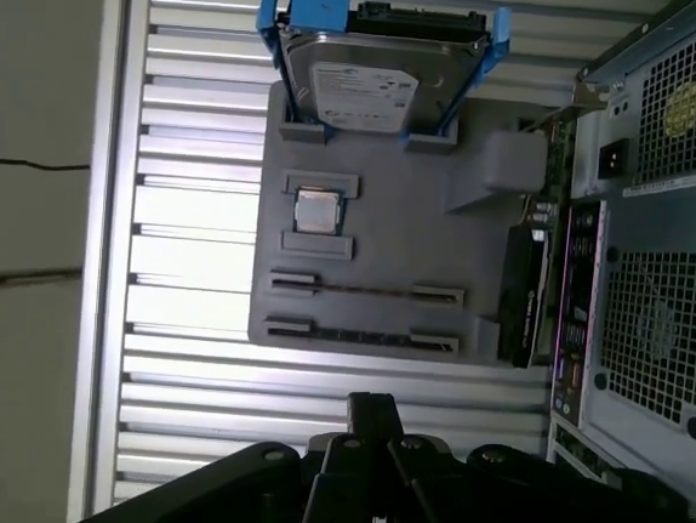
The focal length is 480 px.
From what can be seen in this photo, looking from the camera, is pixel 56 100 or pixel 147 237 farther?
pixel 56 100

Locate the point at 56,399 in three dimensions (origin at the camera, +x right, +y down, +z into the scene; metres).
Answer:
(-0.747, 0.354, 1.201)

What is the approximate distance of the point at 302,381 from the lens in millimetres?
379

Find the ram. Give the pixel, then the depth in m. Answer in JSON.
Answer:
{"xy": [361, 335], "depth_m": 0.371}

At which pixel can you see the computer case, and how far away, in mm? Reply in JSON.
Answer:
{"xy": [660, 314], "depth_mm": 263}

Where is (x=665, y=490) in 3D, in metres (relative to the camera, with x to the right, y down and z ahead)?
(0.157, 0.113, 0.238)

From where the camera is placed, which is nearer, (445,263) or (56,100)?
(445,263)

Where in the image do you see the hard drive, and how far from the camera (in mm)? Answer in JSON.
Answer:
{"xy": [369, 79], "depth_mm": 266}

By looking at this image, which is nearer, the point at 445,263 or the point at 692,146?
the point at 692,146

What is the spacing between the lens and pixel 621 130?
336mm

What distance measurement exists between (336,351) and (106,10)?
32.4 centimetres

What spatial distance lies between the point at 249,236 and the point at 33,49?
3.935 feet

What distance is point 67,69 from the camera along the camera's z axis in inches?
46.66

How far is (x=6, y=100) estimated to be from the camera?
46.62 inches

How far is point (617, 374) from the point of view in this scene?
0.29 metres

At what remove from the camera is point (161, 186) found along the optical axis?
1.234 ft

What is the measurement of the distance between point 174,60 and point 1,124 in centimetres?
111.5

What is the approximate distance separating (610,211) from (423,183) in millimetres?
130

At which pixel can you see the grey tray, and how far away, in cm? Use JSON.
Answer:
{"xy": [422, 248], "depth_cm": 37.3}

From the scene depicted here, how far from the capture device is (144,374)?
0.38 m

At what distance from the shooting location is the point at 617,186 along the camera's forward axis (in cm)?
33.7

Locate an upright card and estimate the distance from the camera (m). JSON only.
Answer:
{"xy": [524, 310], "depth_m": 0.304}

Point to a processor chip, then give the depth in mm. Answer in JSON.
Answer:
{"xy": [318, 210], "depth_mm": 362}
